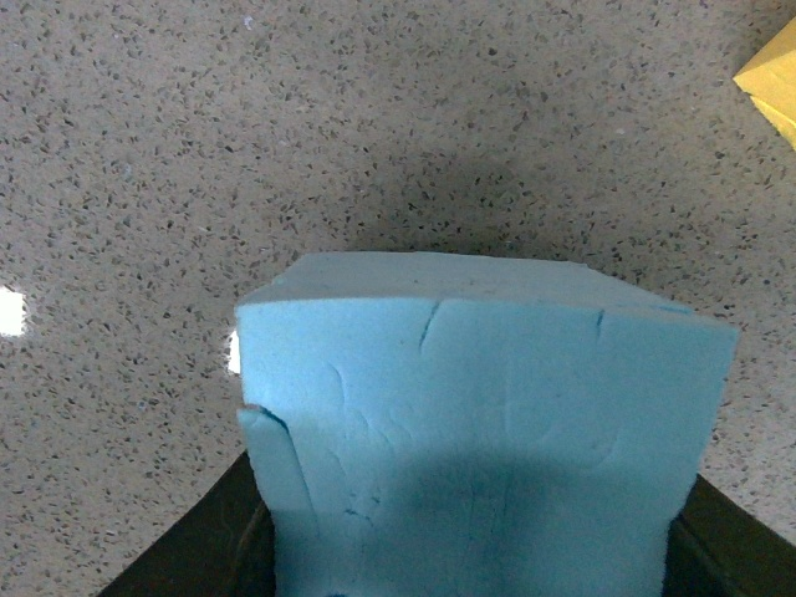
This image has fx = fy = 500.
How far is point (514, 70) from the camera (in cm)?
17.8
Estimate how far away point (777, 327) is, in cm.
19.1
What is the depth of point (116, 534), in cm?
19.5
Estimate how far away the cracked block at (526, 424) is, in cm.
6.5
